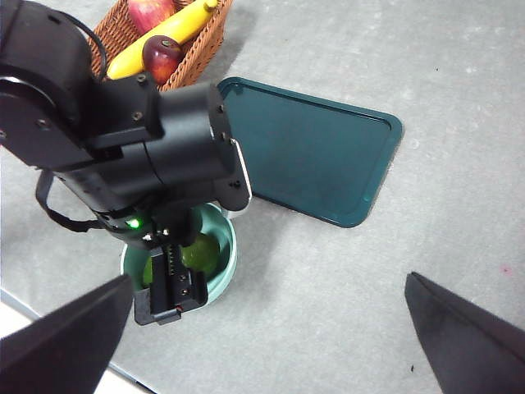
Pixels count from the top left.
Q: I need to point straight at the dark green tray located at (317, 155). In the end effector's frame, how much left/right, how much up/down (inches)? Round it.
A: Shift 2 inches to the right and 2 inches down.
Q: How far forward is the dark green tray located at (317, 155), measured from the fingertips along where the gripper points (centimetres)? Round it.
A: 34 centimetres from the fingertips.
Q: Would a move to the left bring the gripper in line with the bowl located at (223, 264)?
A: yep
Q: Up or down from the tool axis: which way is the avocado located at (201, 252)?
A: To aim directly at the avocado located at (201, 252), the end effector must shift, in its own frame, down.
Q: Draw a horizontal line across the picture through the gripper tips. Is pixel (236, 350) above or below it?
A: In the picture, pixel (236, 350) is below the gripper tips.
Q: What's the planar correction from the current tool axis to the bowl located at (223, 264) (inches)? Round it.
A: To line the gripper up with the bowl located at (223, 264) in its own frame, it should move 2 inches to the left and 5 inches down.
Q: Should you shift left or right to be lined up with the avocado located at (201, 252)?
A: Easy: left.
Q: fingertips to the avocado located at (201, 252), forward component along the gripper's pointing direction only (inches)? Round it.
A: 9 inches in the pointing direction.
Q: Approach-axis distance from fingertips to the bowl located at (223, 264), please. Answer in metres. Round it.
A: 0.24 metres or so.
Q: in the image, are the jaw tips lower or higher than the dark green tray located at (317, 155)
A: In the image, the jaw tips appear lower than the dark green tray located at (317, 155).
